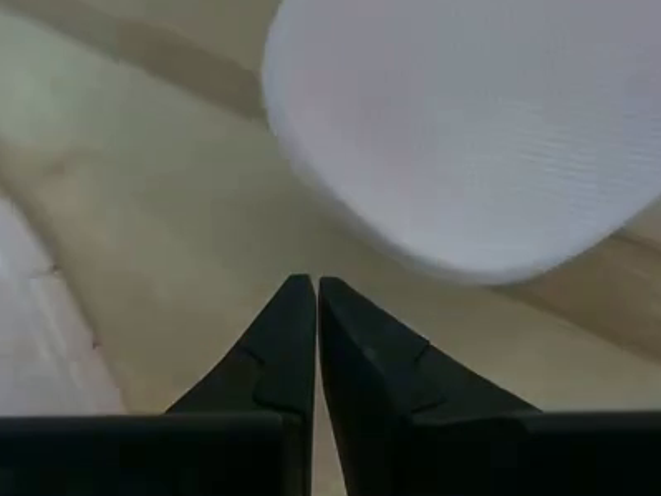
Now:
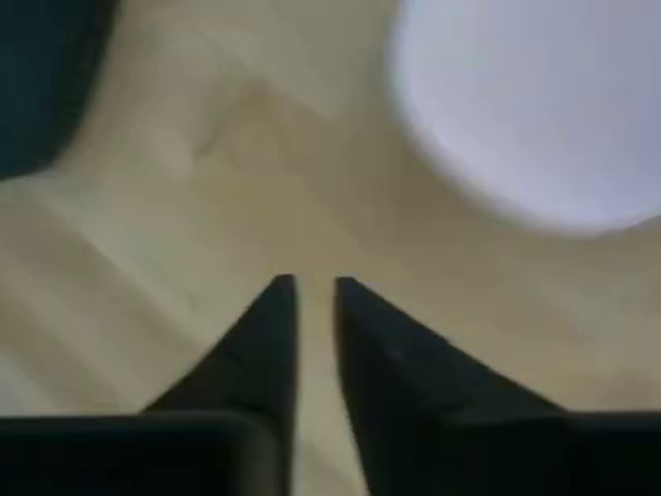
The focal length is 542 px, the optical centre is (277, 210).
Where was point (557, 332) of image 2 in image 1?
hidden
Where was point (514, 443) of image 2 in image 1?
on the gripper
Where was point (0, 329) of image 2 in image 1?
out of view
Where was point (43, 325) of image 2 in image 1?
out of view
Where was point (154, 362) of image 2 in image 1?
out of view
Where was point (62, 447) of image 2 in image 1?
on the gripper
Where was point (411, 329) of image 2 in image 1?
on the gripper
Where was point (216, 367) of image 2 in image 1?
on the gripper
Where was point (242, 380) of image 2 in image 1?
on the gripper
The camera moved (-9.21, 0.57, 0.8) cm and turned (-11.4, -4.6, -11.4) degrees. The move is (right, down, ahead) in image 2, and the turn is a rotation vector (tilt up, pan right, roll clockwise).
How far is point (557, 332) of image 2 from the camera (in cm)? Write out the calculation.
Match in image 1: hidden, so can't triangulate
Depth by eye ≈ 15.3 cm
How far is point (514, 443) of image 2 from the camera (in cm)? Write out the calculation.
Match in image 1: it moves with the camera, so can't triangulate
Depth by eye ≈ 4.4 cm
